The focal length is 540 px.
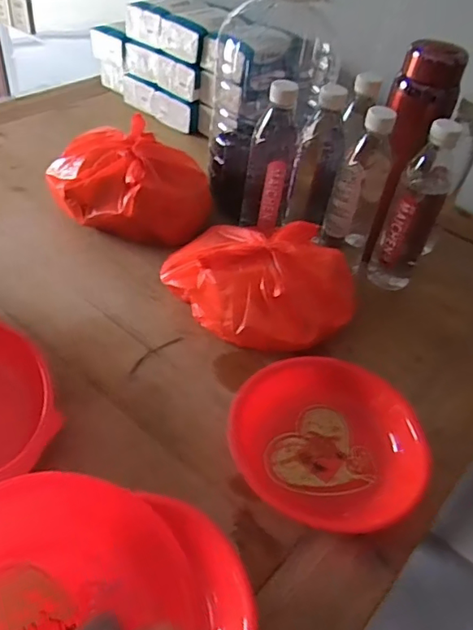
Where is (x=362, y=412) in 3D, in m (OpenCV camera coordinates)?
(0.131, 0.102, 0.569)

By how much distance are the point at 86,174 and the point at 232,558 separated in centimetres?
52.0

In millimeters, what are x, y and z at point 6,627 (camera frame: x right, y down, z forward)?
(-136, 185, 317)

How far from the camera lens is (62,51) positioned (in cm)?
167.2

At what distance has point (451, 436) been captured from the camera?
0.60 metres

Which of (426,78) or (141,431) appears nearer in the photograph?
(141,431)

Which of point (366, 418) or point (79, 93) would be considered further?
point (79, 93)

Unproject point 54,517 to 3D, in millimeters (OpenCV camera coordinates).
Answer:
(-118, 130, 346)

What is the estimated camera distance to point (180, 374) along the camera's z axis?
0.60 metres

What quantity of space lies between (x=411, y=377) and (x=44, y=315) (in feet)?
1.46

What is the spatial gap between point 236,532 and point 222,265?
28.0 cm

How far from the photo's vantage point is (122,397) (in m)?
0.57

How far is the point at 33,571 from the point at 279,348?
36.6 centimetres

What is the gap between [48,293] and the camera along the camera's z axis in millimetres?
666

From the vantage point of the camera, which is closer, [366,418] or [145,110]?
[366,418]

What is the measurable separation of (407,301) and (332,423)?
24.3cm

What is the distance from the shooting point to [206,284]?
622 millimetres

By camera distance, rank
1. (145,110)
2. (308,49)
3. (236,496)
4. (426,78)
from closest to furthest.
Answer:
1. (236,496)
2. (426,78)
3. (308,49)
4. (145,110)

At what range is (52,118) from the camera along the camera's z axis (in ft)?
3.29

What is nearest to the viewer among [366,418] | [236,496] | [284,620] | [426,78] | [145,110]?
[284,620]

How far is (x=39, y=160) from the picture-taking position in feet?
2.86

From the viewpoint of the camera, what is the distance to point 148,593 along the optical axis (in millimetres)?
358

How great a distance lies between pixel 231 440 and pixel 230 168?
1.337ft
